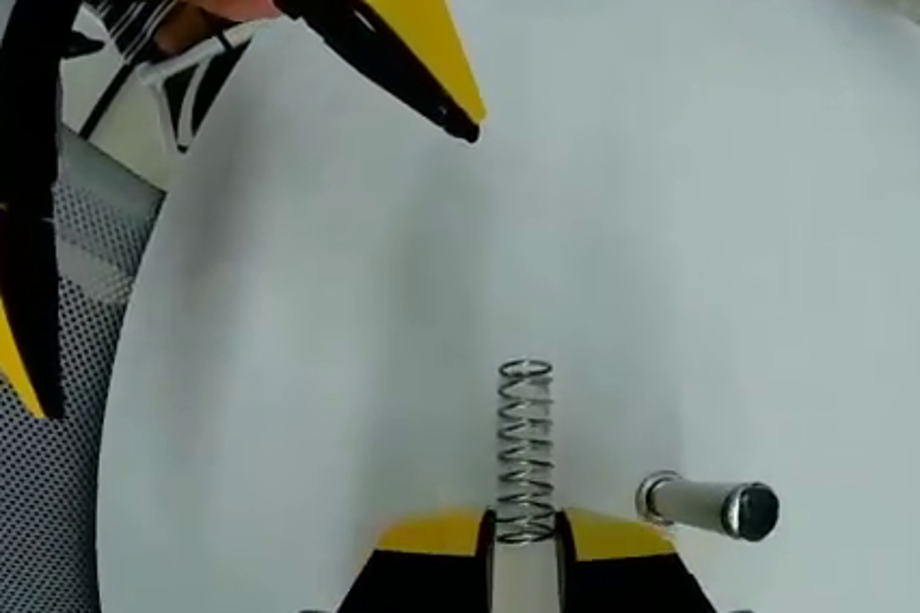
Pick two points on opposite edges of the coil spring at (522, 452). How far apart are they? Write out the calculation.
Physical size ≈ 1.6 cm
Opposite edges: (497, 452), (551, 452)
Apparent size = 551 − 497 = 54 px
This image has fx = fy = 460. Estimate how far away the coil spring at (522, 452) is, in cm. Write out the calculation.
Distance = focal length × physical size / apparent size = 460 × 1.6 / 54 = 13.6 cm
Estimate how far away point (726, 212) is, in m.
0.16
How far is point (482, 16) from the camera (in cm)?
21.0
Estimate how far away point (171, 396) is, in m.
0.14
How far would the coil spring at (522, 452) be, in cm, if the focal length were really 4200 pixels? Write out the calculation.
Distance = focal length × physical size / apparent size = 4200 × 1.6 / 54 = 124.4 cm
